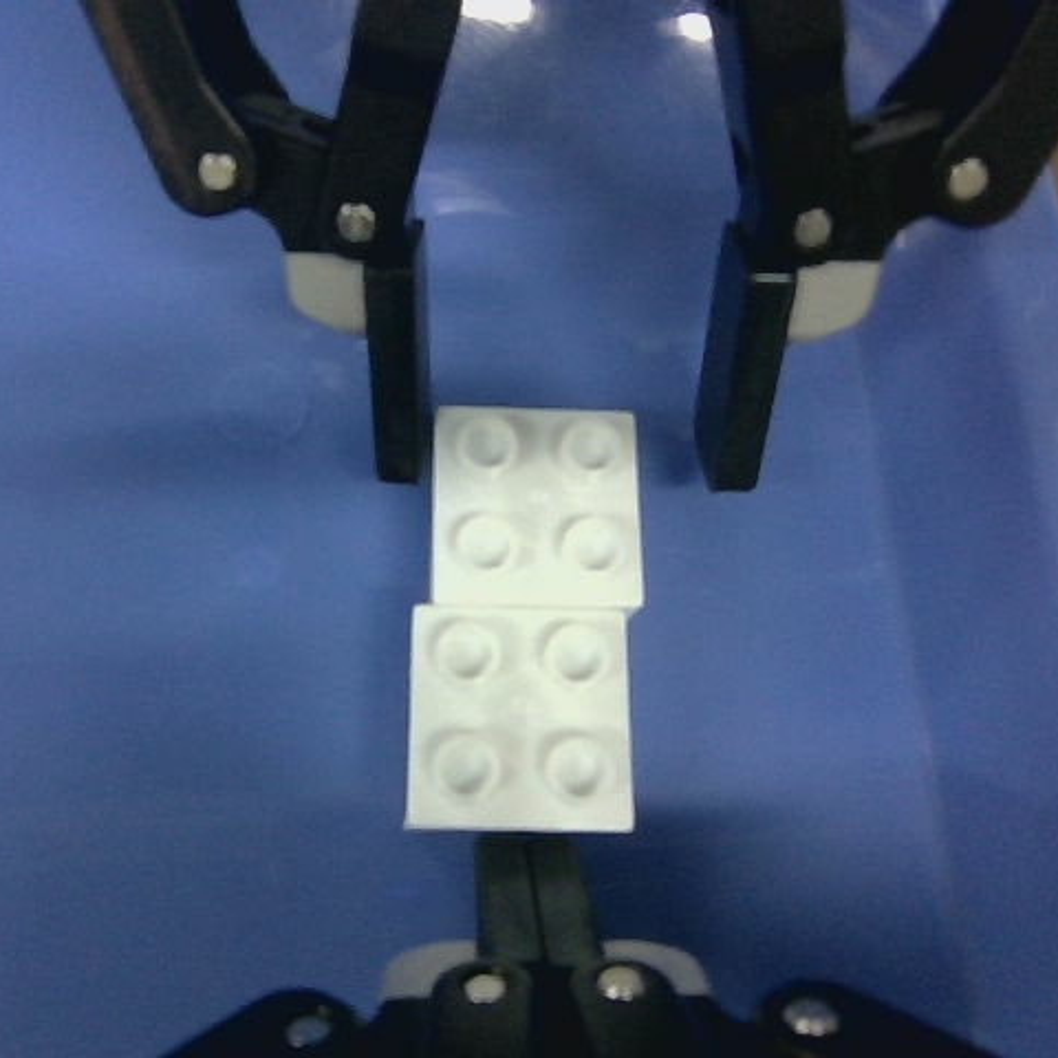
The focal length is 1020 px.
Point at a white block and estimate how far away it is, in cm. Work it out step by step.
Location: (519, 693)
Edges: (518, 828), (522, 610)
Size in pixels = sqrt((522 - 518)^2 + (828 - 610)^2) = 218 px
Actual size ≈ 3.0 cm
Depth = focal length * actual size / size in pixels = 1020 * 3.0 / 218 = 14.0 cm
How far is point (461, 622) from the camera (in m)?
0.147
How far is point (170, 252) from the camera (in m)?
0.185
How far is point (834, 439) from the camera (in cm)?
18.2
